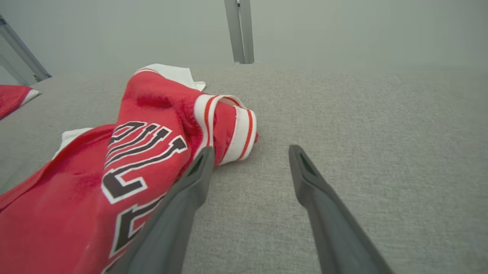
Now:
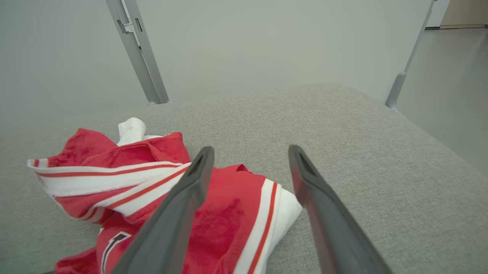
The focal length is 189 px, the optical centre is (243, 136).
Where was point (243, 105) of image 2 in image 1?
[359, 79]
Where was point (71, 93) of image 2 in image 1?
[168, 45]
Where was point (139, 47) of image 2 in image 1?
[238, 4]
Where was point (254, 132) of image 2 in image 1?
[381, 114]
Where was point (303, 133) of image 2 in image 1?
[450, 127]
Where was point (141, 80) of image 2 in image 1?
[232, 39]
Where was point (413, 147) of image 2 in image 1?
out of view
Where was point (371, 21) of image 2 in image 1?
out of view
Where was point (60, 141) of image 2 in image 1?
hidden
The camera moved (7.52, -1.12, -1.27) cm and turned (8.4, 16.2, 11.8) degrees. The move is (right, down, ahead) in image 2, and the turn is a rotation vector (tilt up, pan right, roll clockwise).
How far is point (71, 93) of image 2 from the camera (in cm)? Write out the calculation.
In image 1: (168, 45)
Lens distortion: too large to triangulate
Depth by eye ~ 62.0 cm
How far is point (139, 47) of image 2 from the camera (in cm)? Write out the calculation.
In image 1: (238, 4)
Lens distortion: small
Corrected for the turn = (238, 4) rotated by (-8.4, -16.2, -11.8) degrees = (162, 44)
Shift in x = 162 - 139 = 23 px
Pixels from centre = 162 - 243 = -81 px
Depth = (focal length * move right - pixels from centre * move ahead) / shift = (189 * 7.52 - (-81) * (-1.27)) / 23 = (1421.28 - 102.87) / 23 = 1318.41 / 23 = 57.3 cm
